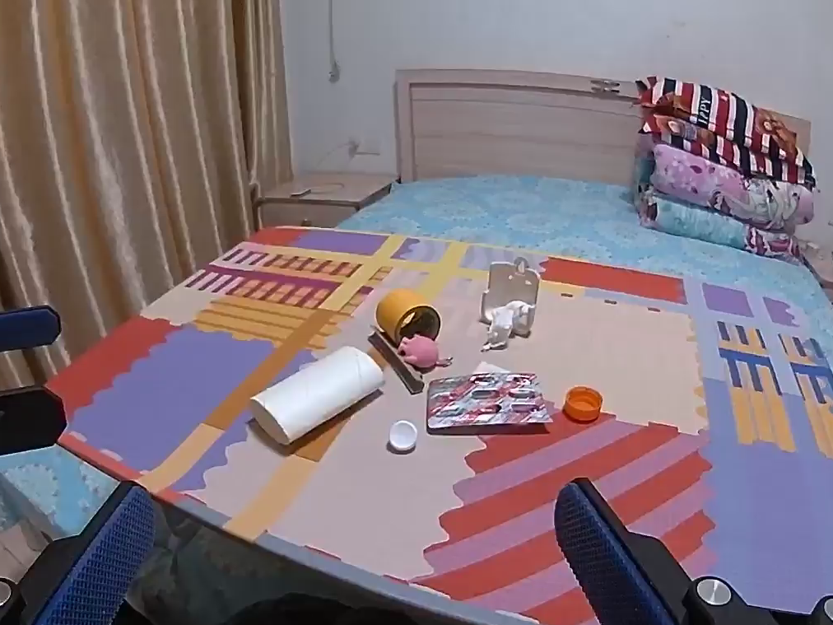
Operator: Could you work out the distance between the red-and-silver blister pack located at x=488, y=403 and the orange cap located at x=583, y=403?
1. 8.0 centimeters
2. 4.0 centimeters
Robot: 1. 8.0 centimeters
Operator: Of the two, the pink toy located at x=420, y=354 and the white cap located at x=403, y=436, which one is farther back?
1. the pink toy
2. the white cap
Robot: 1. the pink toy
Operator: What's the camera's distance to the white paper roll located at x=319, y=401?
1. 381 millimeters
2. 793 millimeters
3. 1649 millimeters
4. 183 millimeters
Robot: 1. 381 millimeters
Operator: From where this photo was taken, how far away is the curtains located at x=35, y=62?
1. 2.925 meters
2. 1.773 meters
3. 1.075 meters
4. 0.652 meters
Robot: 3. 1.075 meters
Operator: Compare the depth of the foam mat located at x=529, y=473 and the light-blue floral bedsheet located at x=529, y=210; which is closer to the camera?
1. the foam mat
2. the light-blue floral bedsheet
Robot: 1. the foam mat
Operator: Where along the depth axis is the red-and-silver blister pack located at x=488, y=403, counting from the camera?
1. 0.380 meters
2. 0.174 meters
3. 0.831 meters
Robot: 1. 0.380 meters
